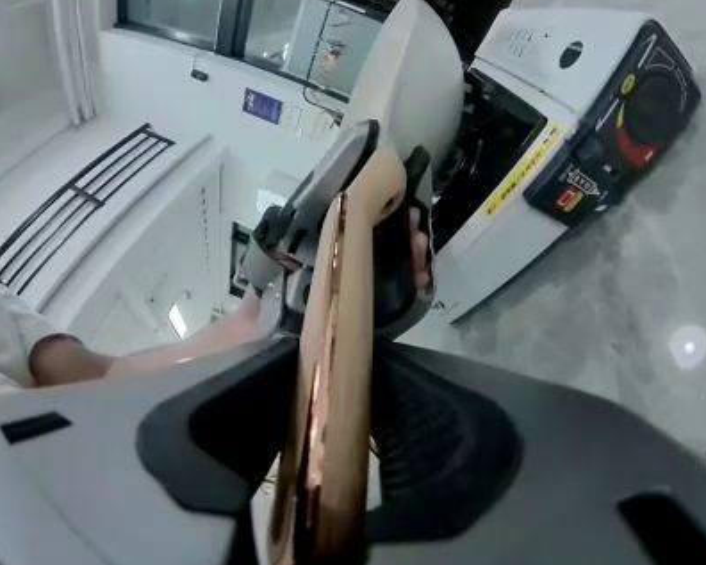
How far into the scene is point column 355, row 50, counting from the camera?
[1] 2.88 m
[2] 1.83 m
2
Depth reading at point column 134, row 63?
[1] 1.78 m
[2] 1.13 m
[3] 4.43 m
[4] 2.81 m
1
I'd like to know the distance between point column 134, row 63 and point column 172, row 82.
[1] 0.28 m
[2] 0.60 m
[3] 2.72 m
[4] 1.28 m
2
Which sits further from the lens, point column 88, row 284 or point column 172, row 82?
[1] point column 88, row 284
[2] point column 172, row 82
2
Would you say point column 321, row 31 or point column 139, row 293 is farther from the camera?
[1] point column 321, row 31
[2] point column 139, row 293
2
